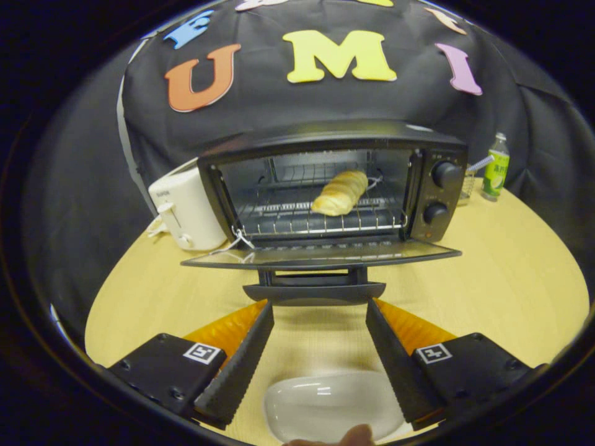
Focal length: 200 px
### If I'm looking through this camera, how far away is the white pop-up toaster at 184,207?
27.9 cm

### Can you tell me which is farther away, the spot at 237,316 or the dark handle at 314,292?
the dark handle at 314,292

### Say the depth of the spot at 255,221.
31.5 cm

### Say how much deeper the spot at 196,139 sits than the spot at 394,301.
35.1 cm

